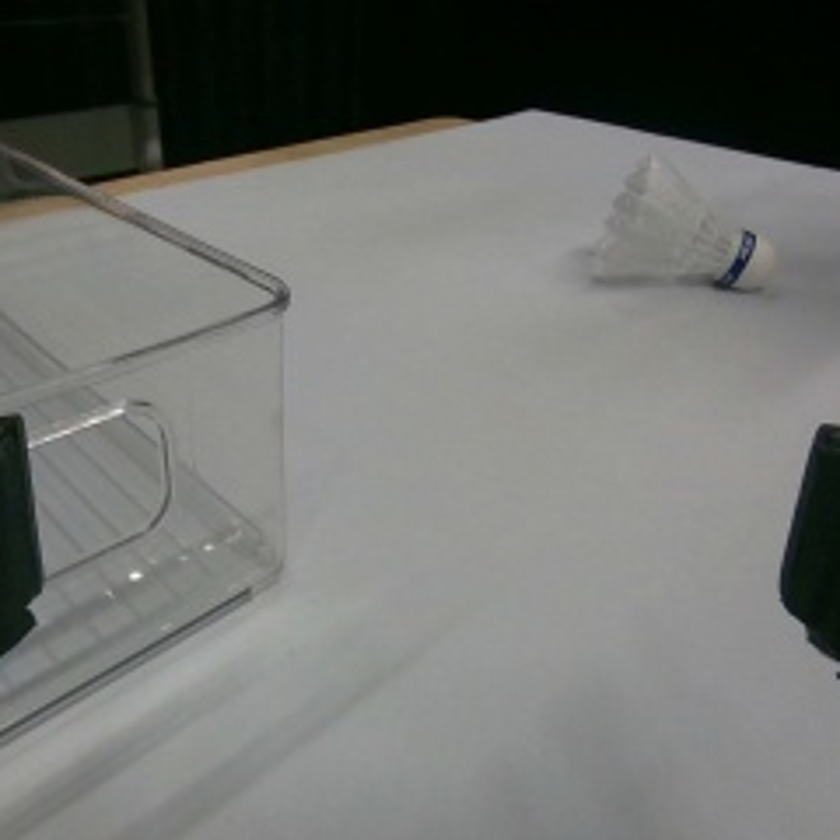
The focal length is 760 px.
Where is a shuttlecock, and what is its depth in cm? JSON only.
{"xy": [673, 229], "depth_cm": 34.5}
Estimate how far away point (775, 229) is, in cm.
44.4
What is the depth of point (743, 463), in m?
0.25
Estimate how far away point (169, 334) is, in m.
0.20
